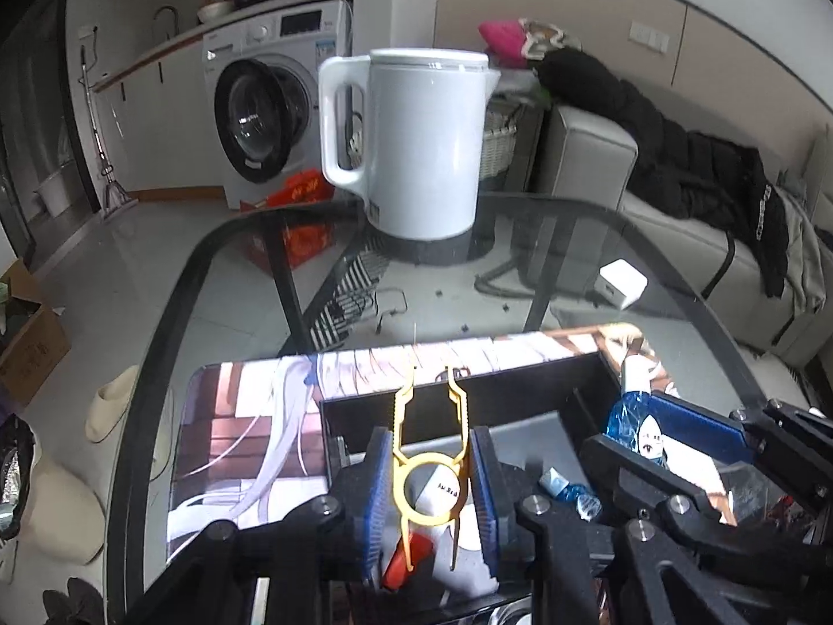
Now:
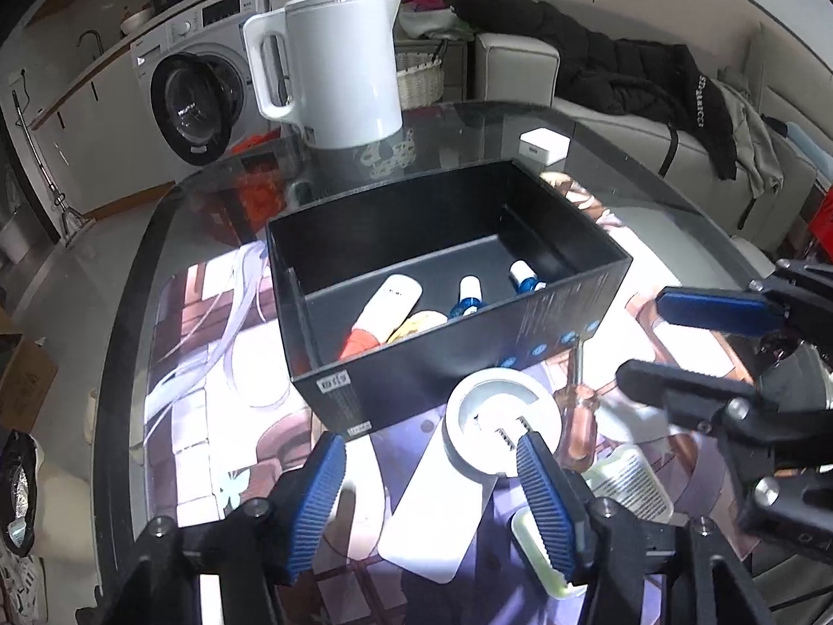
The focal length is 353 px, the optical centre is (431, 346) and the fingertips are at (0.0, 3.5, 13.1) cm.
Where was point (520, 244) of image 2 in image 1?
[579, 434]
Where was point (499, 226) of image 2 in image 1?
[563, 407]
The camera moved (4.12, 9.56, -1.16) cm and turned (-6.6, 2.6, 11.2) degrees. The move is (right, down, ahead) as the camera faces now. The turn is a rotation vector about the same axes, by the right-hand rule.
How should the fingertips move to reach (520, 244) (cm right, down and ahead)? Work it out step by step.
Same point in image 1: (579, 434)
Lens distortion: too large to triangulate
Depth by eye ≈ 25.4 cm
Right of the camera ≈ 6.7 cm
Down from the camera ≈ -7.7 cm
Offset = (right, down, depth) − fingertips = (6.7, -7.7, 25.4) − (0.0, 3.5, 13.1) = (6.7, -11.2, 12.3) cm
Between the fingers? no
